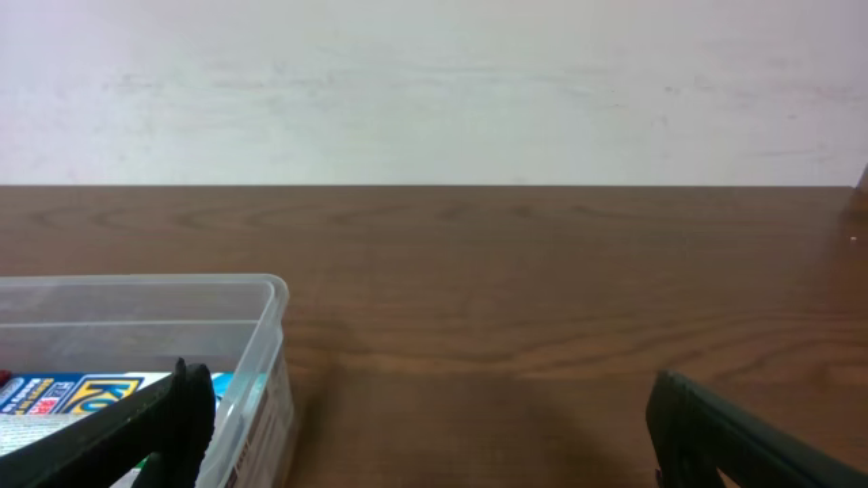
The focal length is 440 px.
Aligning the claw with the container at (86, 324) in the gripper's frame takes 0.218 metres left and 0.090 metres down.
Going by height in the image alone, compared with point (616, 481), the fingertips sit higher.
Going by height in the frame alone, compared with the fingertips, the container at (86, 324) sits higher.
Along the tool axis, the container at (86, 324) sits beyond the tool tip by 0.155 metres.
